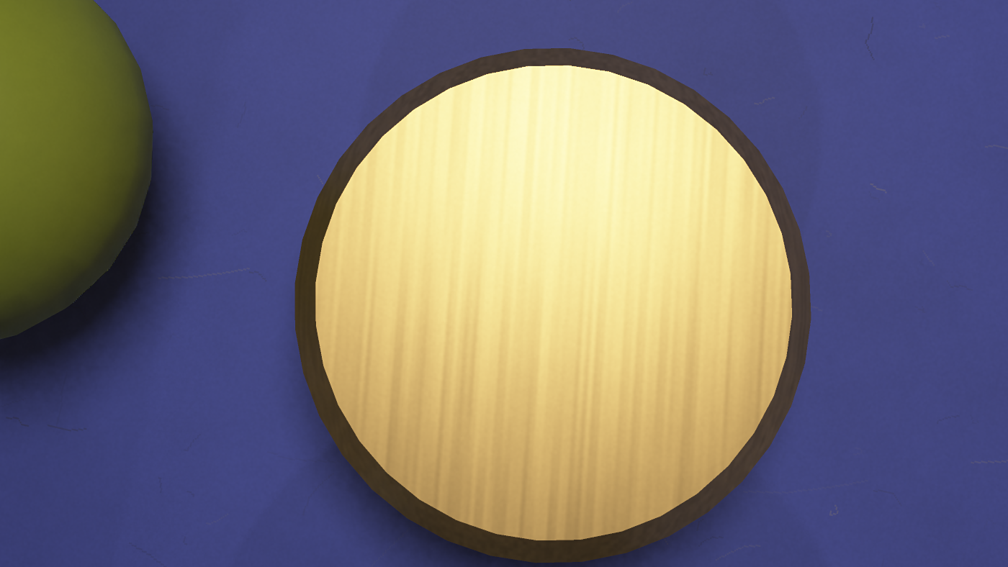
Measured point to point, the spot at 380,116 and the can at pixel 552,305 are 4.3 centimeters apart.
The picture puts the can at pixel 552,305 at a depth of 20.9 centimeters.
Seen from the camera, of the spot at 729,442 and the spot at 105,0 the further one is the spot at 105,0.
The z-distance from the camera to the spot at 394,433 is 20.8 centimeters.
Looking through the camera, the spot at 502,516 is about 20.6 centimeters away.
